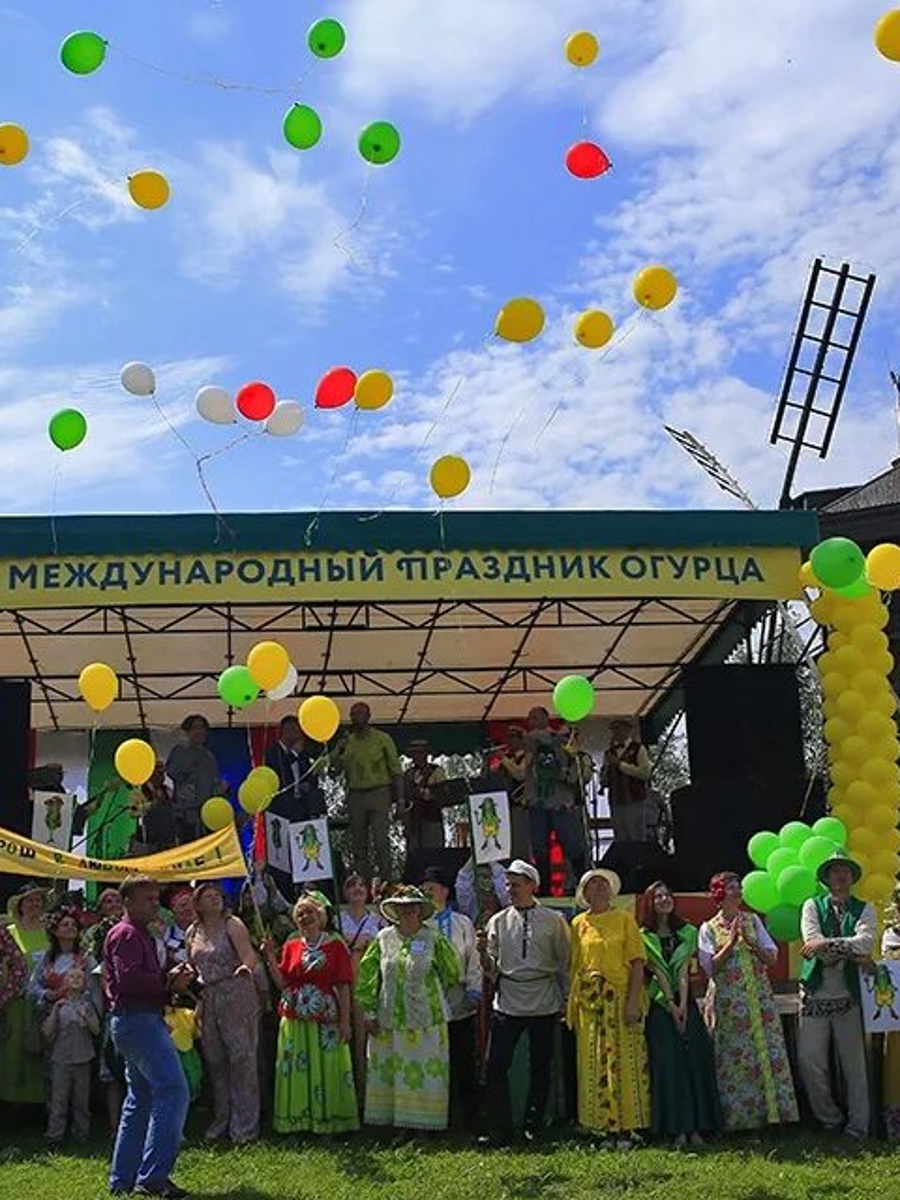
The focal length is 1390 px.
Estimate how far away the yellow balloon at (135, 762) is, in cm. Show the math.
Edges: (135, 738), (135, 786)
Real size ≈ 31.6 cm
Size in pixels = 786 - 738 = 48 px
Depth = focal length * real size / size in pixels = 1390 * 31.6 / 48 = 915.1 cm
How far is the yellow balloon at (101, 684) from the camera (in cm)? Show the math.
Edges: (98, 662), (98, 712)
Real size ≈ 34.0 cm
Size in pixels = 712 - 662 = 50 px
Depth = focal length * real size / size in pixels = 1390 * 34.0 / 50 = 945.2 cm
